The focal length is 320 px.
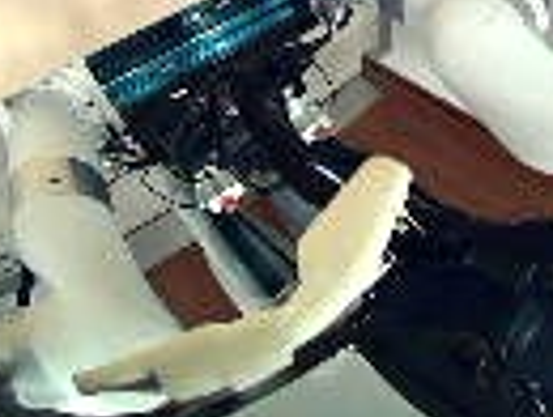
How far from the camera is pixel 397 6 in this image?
309 mm

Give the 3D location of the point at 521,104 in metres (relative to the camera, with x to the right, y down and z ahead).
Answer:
(0.195, -0.057, 0.220)

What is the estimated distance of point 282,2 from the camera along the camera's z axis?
39.7 cm

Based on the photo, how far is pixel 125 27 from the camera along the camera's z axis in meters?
0.281

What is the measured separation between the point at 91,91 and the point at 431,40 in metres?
0.375

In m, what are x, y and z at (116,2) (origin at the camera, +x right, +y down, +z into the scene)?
(-0.160, -0.163, 0.255)

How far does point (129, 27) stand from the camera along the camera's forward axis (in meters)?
0.283

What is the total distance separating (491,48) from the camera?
0.214 metres

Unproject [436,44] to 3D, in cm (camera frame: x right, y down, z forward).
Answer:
(14.3, -13.1, 24.7)

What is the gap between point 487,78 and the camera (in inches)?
8.99

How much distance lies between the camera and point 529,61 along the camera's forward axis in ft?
0.665

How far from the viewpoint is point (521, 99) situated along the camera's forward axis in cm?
21.8

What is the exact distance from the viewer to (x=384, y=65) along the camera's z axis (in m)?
1.603
